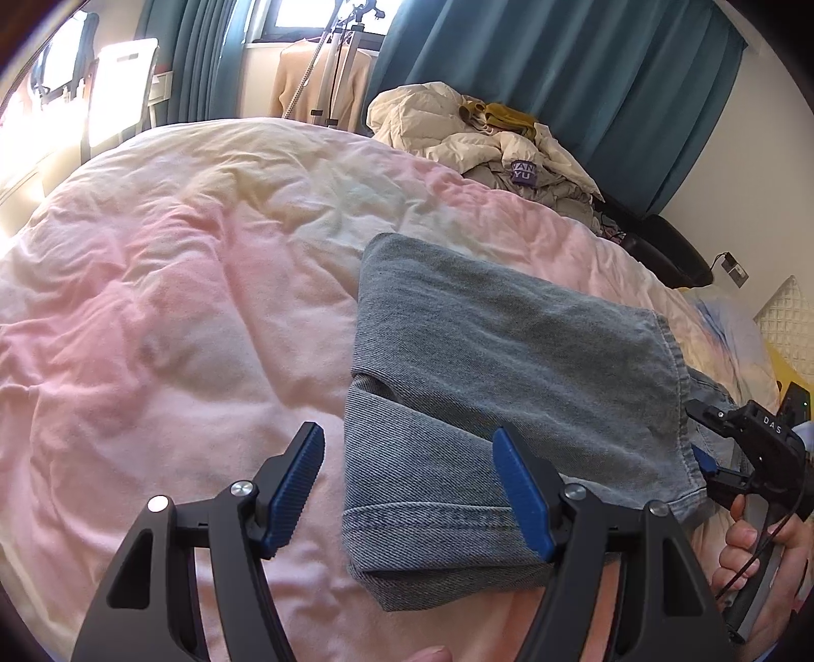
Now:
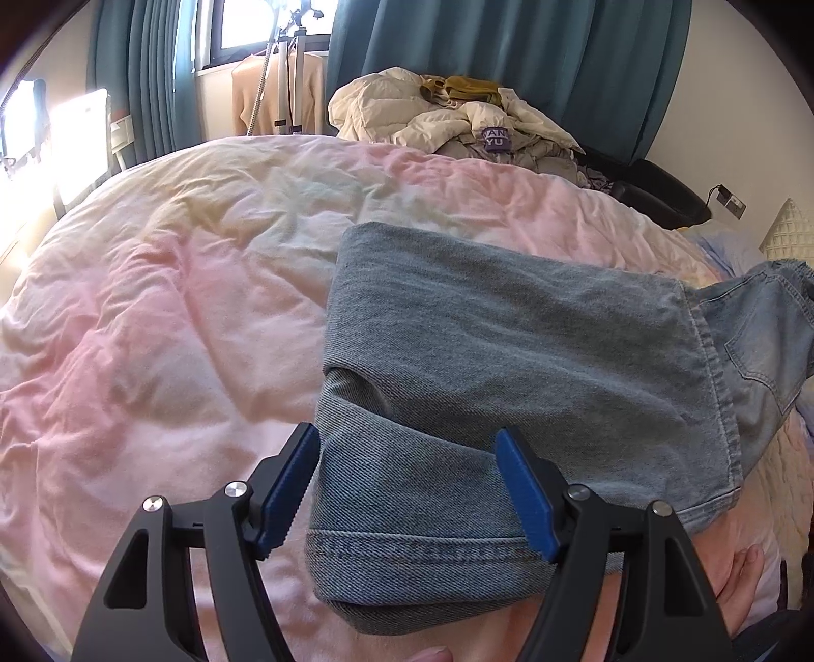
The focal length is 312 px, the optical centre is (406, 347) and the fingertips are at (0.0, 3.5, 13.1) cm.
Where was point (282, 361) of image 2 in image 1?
[327, 353]
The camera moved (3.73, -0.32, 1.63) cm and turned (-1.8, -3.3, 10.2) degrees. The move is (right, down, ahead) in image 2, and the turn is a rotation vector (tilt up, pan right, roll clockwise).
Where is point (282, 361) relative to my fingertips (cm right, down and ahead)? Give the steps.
In image 1: (327, 353)
Lens distortion: too large to triangulate
Estimated depth ≈ 18.2 cm
Right of the camera ≈ -7.6 cm
Down from the camera ≈ 0.9 cm
From the fingertips = (right, down, depth) − fingertips = (-7.6, 0.9, 18.2) − (0.0, 3.5, 13.1) = (-7.6, -2.6, 5.1) cm
Would the fingertips close on that exact spot? no
